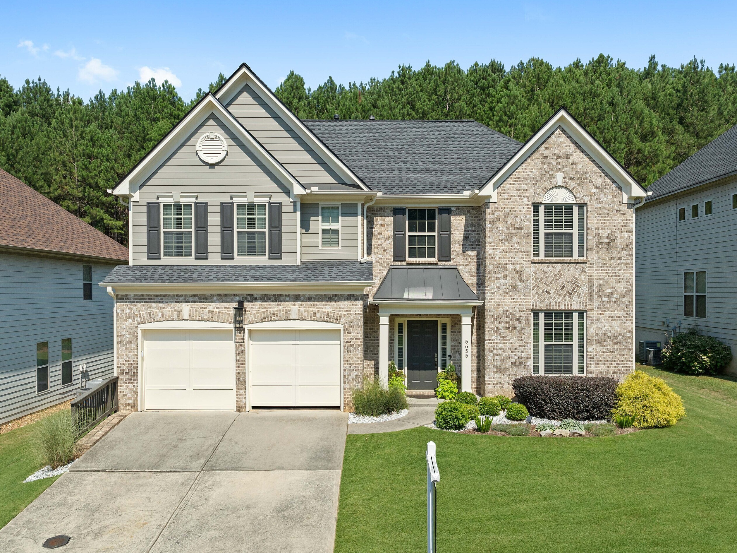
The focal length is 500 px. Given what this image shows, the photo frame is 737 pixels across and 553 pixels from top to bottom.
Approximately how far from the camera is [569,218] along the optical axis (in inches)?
634

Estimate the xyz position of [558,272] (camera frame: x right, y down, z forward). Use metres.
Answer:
(6.13, -0.13, 15.99)

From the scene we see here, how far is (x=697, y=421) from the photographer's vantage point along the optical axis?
1343 centimetres

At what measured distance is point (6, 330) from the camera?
16.7 meters

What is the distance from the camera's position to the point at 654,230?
25.8m

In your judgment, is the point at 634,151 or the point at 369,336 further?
the point at 634,151

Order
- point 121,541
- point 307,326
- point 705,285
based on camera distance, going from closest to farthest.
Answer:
point 121,541
point 307,326
point 705,285

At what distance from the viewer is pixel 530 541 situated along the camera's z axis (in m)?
7.57

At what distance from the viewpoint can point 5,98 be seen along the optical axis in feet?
143

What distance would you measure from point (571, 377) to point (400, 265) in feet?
21.8

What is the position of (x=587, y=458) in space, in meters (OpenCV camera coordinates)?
(4.94, 4.11, 11.10)

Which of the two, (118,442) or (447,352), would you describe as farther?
(447,352)

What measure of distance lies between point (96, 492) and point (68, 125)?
34.5 m

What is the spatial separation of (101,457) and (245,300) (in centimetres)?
540

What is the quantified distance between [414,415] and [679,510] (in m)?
7.57

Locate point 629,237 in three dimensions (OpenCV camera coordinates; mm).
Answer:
(8366, -1247, 15822)

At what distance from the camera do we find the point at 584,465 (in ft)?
35.0

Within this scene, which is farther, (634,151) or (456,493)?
(634,151)

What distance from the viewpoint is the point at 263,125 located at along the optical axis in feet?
56.3

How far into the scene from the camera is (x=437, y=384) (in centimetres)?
1736

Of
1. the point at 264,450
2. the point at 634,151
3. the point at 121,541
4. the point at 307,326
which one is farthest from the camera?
the point at 634,151

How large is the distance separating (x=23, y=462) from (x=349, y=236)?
10489 millimetres

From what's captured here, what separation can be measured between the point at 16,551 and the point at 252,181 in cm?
1102
